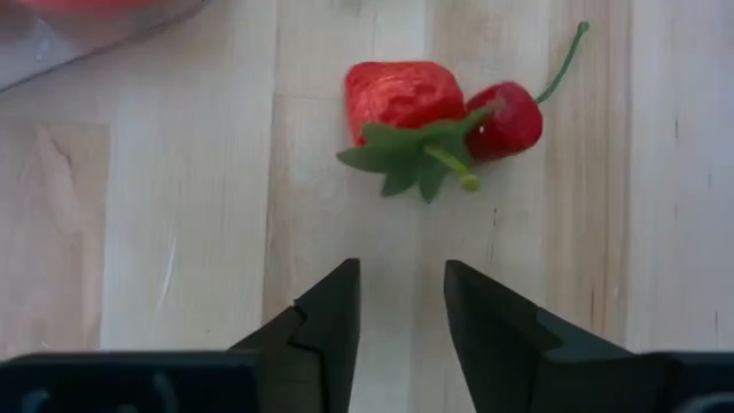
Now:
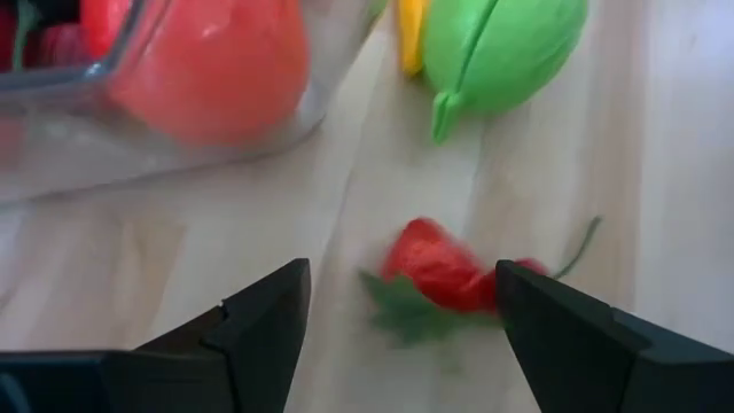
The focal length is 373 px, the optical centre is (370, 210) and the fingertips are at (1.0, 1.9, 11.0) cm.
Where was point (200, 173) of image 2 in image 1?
[106, 58]
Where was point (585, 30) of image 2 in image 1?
out of view
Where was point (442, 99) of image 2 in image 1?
out of view
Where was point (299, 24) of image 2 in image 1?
out of view
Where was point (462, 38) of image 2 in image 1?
out of view
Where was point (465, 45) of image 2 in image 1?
out of view
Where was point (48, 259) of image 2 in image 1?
out of view
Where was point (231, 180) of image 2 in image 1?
[144, 58]
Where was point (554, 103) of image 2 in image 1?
out of view
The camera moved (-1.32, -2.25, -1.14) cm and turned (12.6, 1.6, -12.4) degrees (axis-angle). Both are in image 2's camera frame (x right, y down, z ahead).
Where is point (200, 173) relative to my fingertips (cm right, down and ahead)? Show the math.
Match in image 1: (106, 58)
Lens distortion: small
Corrected for the turn = (106, 58) rotated by (-12.6, -1.6, 12.4) degrees = (139, 95)
Parallax in y = 95 - 173 = -78 px
Pixels from centre = 95 - 210 = -115 px
Depth = (focal length * move down - pixels from centre * move ahead) / parallax = (373 * (-2.25) - (-115) * (-1.14)) / (-78) = (-839.25 - 131.1) / (-78) = -970.35 / (-78) = 12.4 cm
Right of the camera = (x - centre x) * depth / focal length = (200 - 370) * 12.4 / 373 = -5.7 cm
Down from the camera = (y - centre y) * depth / focal length = (173 - 210) * 12.4 / 373 = -1.2 cm
Offset = (right, down, depth) - fingertips = (-5.7, -1.2, 12.4) - (1.0, 1.9, 11.0) = (-6.7, -3.1, 1.4) cm
Would the fingertips close on that exact spot? no
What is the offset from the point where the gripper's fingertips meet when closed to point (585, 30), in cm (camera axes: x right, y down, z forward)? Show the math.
Match in image 1: out of view, so can't triangulate
Depth by eye ≈ 16.8 cm
Right of the camera ≈ 9.9 cm
Down from the camera ≈ -8.2 cm
Offset = (right, down, depth) - fingertips = (9.9, -8.2, 16.8) - (1.0, 1.9, 11.0) = (8.9, -10.1, 5.8) cm
Would the fingertips close on that exact spot? no
